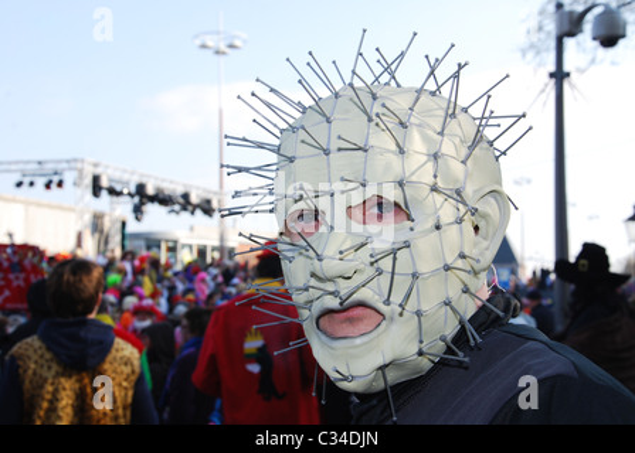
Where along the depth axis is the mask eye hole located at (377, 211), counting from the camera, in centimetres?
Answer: 82.9 cm
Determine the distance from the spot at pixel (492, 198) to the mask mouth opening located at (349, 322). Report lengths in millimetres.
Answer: 177 mm
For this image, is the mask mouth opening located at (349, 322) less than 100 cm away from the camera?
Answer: yes
